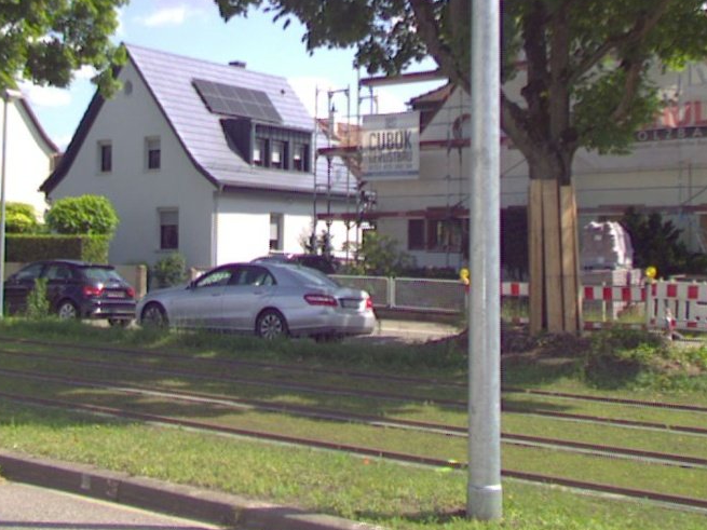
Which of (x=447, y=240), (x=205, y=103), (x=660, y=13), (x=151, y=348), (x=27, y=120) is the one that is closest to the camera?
(x=660, y=13)

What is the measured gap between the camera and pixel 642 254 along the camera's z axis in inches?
1081

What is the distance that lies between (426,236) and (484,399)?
20.7m

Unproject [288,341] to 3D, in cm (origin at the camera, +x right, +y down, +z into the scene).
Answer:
(-102, 113, 1650)

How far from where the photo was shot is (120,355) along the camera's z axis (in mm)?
15996

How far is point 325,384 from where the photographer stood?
1310 centimetres

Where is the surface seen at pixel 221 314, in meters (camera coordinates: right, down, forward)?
(-2.36, 0.85, 19.03)

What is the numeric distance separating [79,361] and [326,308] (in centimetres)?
458

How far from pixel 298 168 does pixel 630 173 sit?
55.7ft

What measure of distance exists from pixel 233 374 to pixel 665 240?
53.6ft

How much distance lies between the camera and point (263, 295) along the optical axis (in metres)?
18.7

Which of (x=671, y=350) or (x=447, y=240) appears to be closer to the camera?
(x=671, y=350)

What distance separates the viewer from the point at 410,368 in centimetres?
1479

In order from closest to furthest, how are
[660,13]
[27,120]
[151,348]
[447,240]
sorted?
[660,13], [151,348], [447,240], [27,120]

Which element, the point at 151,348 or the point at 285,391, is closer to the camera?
the point at 285,391

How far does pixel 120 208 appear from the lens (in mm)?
40019

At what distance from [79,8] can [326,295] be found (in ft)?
41.3

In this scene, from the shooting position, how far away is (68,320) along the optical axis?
2096 cm

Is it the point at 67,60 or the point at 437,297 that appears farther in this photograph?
the point at 437,297

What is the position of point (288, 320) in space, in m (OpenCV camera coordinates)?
(-1.13, 0.90, 18.18)

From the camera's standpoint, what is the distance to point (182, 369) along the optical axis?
1458 cm

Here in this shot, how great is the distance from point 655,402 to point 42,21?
56.1 feet

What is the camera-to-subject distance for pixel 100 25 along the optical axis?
28724mm
